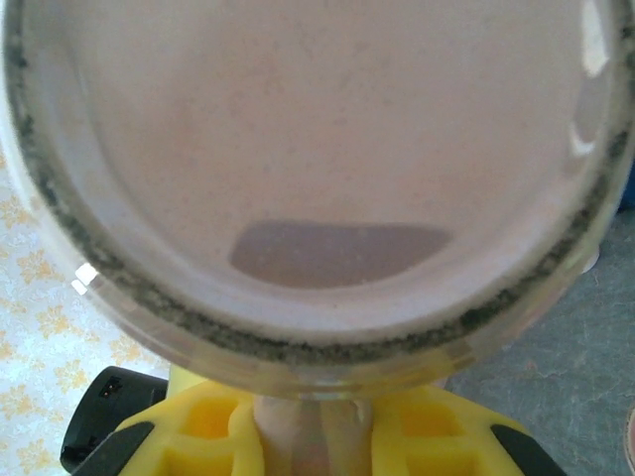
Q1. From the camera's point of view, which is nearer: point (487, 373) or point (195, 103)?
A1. point (195, 103)

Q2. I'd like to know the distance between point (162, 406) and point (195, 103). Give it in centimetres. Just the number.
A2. 5.3

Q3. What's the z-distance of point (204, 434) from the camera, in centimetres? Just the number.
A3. 6.2

